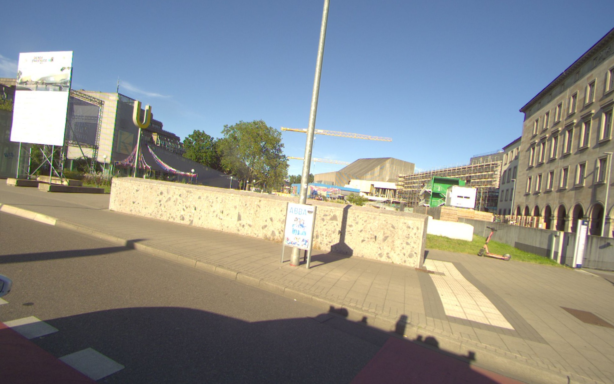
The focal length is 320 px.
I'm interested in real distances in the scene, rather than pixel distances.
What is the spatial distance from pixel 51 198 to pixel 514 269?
18.6 m

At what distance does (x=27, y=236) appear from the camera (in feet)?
22.0

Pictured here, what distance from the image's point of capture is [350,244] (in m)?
9.53

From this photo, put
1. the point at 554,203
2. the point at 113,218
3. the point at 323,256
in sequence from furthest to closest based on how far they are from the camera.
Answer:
1. the point at 554,203
2. the point at 113,218
3. the point at 323,256

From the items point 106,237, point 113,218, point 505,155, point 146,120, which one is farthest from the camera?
point 505,155

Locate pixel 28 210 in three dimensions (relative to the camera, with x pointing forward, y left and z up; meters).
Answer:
(9.21, 8.17, -0.27)

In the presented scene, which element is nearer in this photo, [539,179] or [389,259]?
[389,259]

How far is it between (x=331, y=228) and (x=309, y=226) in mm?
3300

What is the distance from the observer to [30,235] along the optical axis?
6837 mm

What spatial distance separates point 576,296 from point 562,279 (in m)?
3.05

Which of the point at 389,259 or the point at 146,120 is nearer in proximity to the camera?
the point at 389,259

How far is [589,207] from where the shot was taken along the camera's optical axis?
30726 millimetres

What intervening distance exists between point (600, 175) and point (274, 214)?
34.9m

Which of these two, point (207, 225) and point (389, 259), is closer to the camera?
point (389, 259)

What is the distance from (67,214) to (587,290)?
48.3 feet

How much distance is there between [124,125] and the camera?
170 ft

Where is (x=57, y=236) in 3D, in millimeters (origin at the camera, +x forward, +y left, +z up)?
(7111, 5663, -771)

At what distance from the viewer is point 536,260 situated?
1370cm

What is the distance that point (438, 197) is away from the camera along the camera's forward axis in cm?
6297

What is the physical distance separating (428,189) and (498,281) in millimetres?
68007

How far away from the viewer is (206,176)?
74644mm

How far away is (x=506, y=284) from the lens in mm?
7756

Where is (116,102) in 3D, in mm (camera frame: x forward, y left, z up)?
(50328, 30667, 15064)
